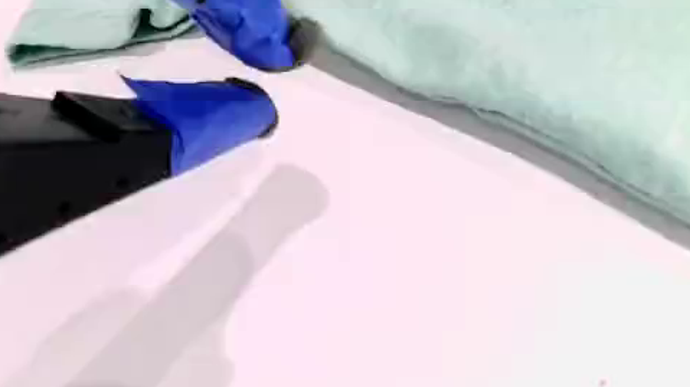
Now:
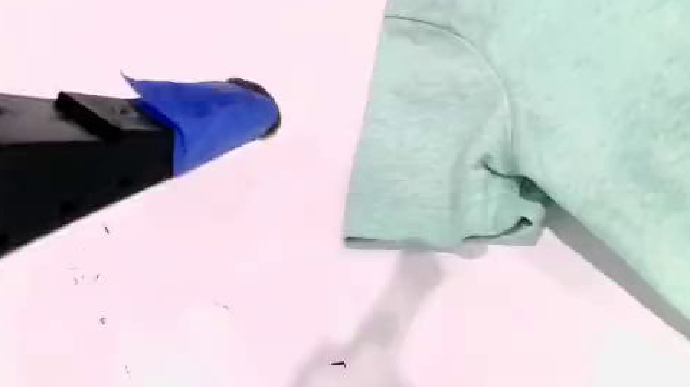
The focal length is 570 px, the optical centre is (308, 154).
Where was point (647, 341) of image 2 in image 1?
[282, 141]
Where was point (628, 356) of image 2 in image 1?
[264, 155]
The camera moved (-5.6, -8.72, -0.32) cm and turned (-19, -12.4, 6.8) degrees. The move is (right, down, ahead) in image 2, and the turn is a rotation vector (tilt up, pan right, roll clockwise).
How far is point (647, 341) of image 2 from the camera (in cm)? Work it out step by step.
In image 1: (282, 141)
Lens distortion: small
Without the rotation = (282, 141) rotated by (19, 12.4, -6.8) degrees = (396, -63)
Parallax in y = -63 - 341 = -404 px
Pixels from centre = -63 - 154 = -217 px
Depth = (focal length * move down - pixels from centre * move ahead) / parallax = (570 * (-8.72) - (-217) * (-0.32)) / (-404) = (-4970.4 - 69.44) / (-404) = -5039.84 / (-404) = 12.5 cm
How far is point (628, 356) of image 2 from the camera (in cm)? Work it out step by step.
In image 1: (264, 155)
Lens distortion: small
Without the rotation = (264, 155) rotated by (19, 12.4, -6.8) degrees = (378, -44)
Parallax in y = -44 - 356 = -400 px
Pixels from centre = -44 - 154 = -198 px
Depth = (focal length * move down - pixels from centre * move ahead) / parallax = (570 * (-8.72) - (-198) * (-0.32)) / (-400) = (-4970.4 - 63.36) / (-400) = -5033.76 / (-400) = 12.6 cm
